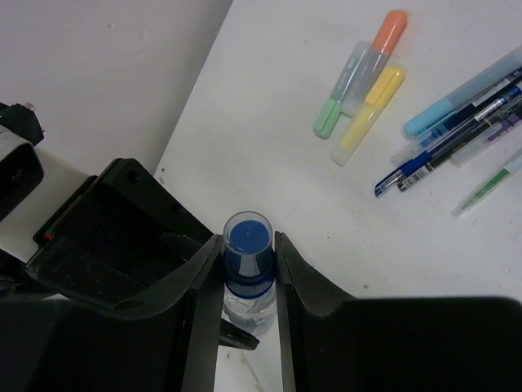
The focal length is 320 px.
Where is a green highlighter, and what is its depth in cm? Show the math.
Pixel: (329, 116)
Edge pixels: (318, 136), (367, 43)
Size in pixels = √((367 - 318)² + (136 - 43)²) = 105 px
True size ≈ 12.2 cm
Distance from the camera = focal length × true size / size in pixels = 320 × 12.2 / 105 = 37.2 cm
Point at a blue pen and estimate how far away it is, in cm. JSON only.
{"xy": [409, 167], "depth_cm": 31.7}
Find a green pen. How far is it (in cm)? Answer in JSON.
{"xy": [466, 204], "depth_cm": 28.1}
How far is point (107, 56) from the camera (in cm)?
60.1
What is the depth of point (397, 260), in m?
0.32
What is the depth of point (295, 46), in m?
0.47
